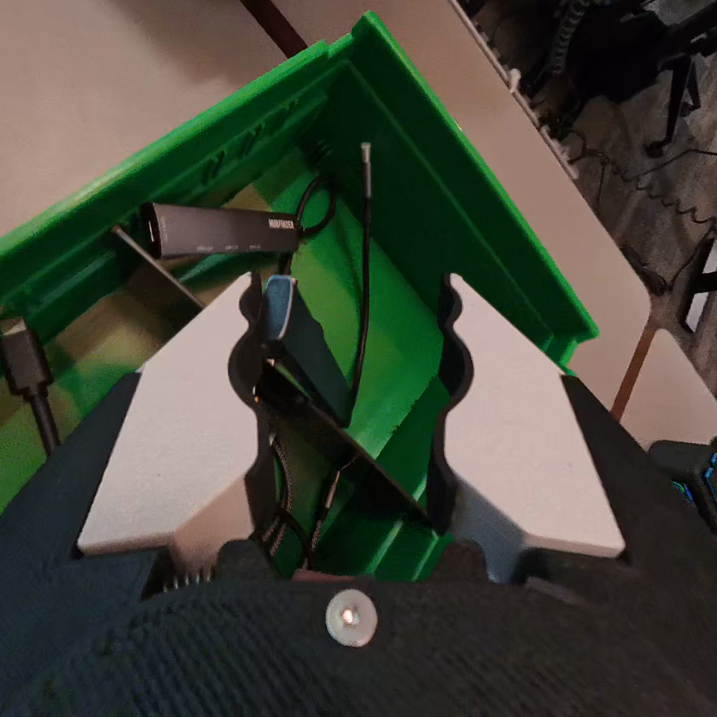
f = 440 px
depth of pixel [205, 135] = 15.6 centimeters
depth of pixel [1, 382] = 19.9 centimeters
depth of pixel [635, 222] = 177.5 centimeters
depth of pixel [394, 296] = 30.8 centimeters
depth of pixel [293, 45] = 27.8 centimeters
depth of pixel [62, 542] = 6.3 centimeters
